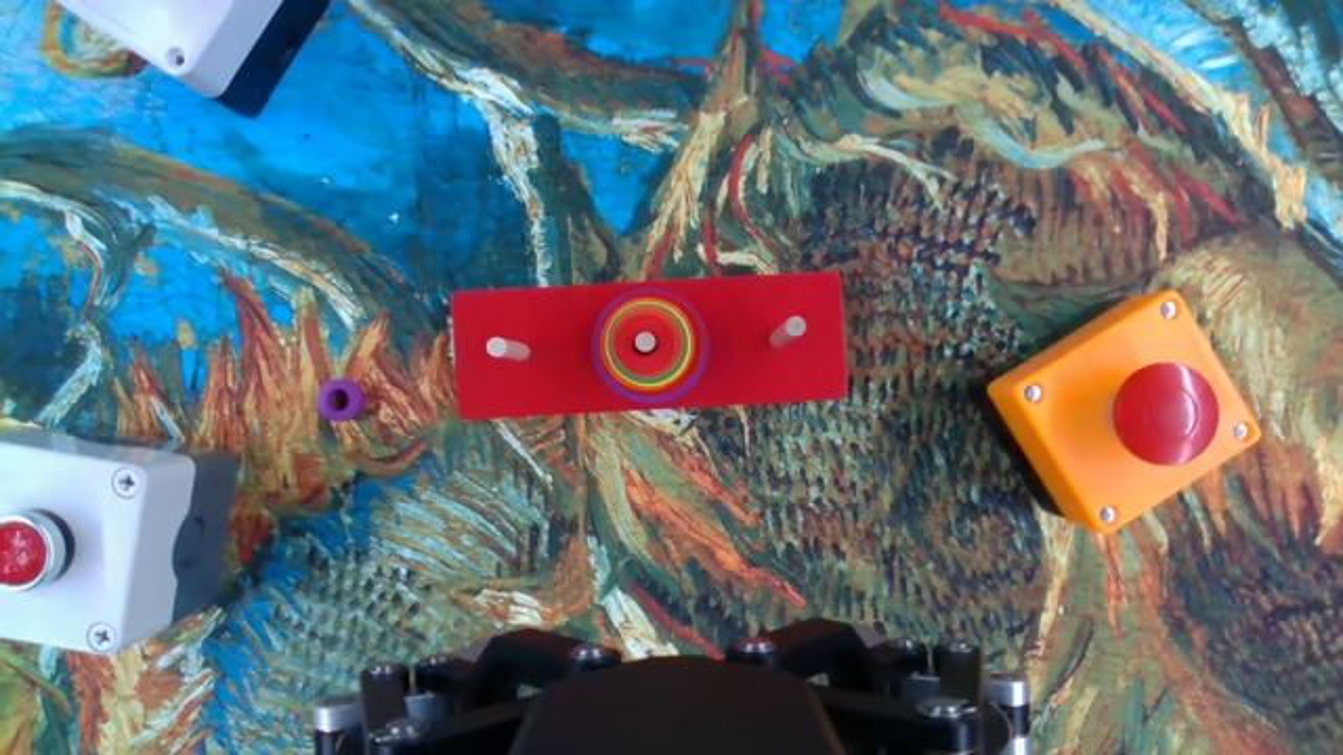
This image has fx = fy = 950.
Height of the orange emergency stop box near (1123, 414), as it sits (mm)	88
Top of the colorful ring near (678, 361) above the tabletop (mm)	54
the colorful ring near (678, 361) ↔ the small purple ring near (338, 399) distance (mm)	162
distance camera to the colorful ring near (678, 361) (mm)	392
